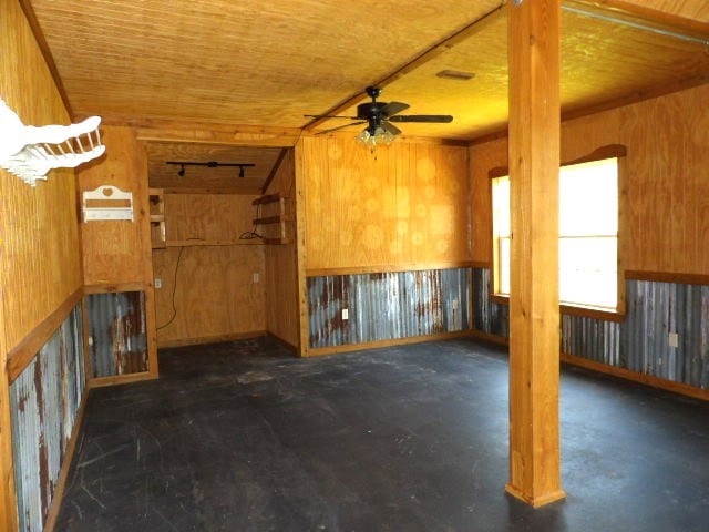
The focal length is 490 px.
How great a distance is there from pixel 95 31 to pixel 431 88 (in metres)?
2.54

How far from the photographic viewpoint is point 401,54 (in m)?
3.35

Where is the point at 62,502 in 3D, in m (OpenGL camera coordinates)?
(-1.55, -1.26, -2.61)

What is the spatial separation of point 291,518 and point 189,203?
508 cm

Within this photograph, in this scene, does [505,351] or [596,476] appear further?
[505,351]

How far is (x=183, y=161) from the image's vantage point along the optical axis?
19.2 feet

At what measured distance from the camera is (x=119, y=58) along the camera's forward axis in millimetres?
3275

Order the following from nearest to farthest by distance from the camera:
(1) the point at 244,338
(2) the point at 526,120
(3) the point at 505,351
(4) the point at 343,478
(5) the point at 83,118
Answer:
(2) the point at 526,120 → (4) the point at 343,478 → (5) the point at 83,118 → (3) the point at 505,351 → (1) the point at 244,338

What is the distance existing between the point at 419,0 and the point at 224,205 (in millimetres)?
4755

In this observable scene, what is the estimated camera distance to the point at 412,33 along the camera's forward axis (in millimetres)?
3014

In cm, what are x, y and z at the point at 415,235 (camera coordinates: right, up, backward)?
(78, 39, -622)

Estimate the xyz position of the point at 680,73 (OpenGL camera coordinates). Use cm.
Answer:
(254, 150, -383)

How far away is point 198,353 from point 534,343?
4683 mm

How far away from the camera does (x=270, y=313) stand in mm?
6855

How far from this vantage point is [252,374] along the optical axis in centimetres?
502

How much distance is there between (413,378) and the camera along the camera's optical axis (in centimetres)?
468

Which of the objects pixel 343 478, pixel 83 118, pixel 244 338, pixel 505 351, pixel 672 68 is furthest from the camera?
pixel 244 338

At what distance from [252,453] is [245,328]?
12.8 ft

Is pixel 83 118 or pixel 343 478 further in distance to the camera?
pixel 83 118

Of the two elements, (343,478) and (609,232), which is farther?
(609,232)

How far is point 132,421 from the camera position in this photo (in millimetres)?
3762

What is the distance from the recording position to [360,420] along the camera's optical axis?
3654 mm

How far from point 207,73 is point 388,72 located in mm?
1343
